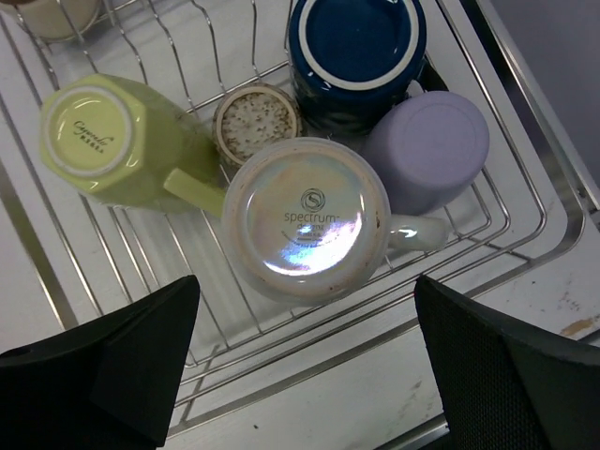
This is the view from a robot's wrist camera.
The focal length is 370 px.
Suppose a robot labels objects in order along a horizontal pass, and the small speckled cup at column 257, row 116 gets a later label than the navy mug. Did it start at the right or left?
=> right
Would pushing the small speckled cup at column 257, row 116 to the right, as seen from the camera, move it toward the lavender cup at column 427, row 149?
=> yes
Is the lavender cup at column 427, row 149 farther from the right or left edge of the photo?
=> left
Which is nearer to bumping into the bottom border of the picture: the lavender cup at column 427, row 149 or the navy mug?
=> the lavender cup
